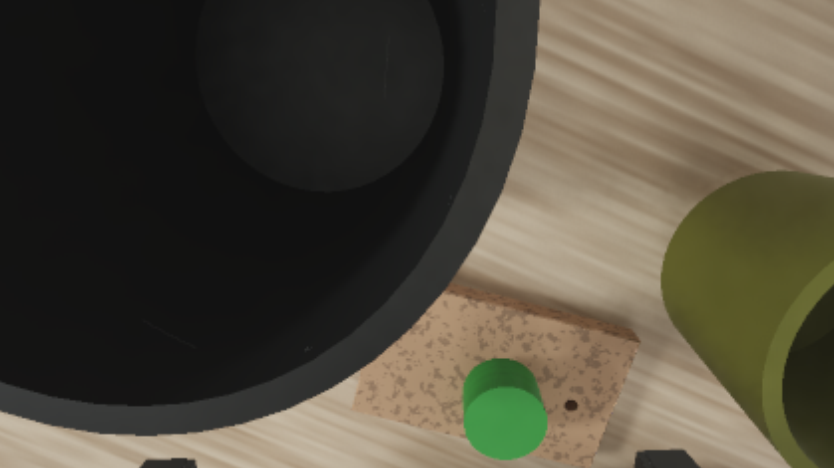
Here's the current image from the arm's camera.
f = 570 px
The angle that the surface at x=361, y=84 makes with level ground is 0 degrees.
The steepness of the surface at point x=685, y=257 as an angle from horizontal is 88 degrees.
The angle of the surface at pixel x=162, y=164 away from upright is 4 degrees.
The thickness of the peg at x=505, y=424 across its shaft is 2 centimetres.
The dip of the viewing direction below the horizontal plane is 76 degrees.
